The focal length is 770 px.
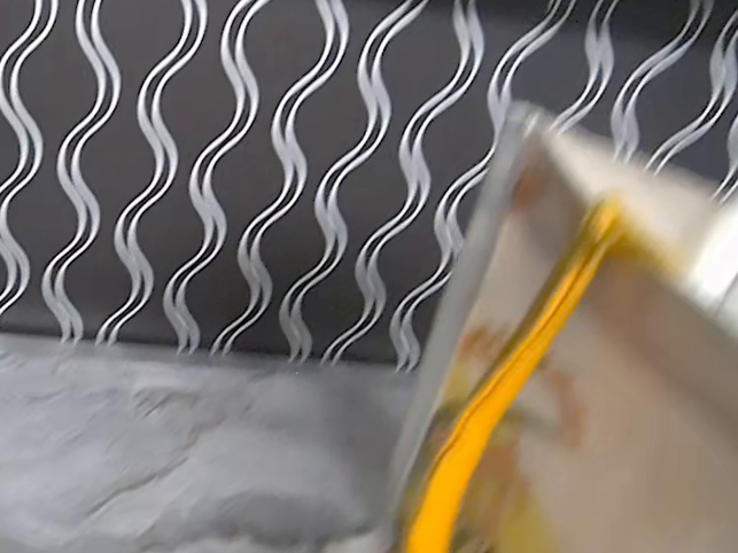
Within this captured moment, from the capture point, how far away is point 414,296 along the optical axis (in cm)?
56.6

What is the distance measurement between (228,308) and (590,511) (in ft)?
0.989

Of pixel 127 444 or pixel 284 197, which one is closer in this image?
pixel 127 444

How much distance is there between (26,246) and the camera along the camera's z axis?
0.441m

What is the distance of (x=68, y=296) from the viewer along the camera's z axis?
1.535 ft

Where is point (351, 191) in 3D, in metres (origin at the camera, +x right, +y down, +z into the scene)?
(-0.016, -0.050, 0.506)

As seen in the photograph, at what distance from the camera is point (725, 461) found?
0.732 feet

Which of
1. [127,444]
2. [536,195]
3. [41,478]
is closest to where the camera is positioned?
[536,195]

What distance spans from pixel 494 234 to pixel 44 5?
0.247 meters

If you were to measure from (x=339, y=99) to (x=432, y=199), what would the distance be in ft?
0.309

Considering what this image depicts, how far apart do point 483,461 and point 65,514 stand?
19.5cm

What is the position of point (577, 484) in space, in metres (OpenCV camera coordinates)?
(0.058, 0.060, 0.267)

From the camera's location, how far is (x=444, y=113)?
50.2cm

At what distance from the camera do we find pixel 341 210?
51.1cm

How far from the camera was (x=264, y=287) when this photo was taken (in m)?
0.518

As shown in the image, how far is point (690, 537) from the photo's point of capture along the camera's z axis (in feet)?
0.761

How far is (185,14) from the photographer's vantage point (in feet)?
1.353

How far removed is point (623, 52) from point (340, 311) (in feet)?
0.696

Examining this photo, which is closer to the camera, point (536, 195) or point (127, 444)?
point (536, 195)

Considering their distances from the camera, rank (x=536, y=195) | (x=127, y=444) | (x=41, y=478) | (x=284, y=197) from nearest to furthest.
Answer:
(x=536, y=195) → (x=41, y=478) → (x=127, y=444) → (x=284, y=197)

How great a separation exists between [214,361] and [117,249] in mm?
93

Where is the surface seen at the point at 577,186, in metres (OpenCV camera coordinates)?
(0.058, -0.025, 0.276)

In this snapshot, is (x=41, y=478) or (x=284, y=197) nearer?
(x=41, y=478)
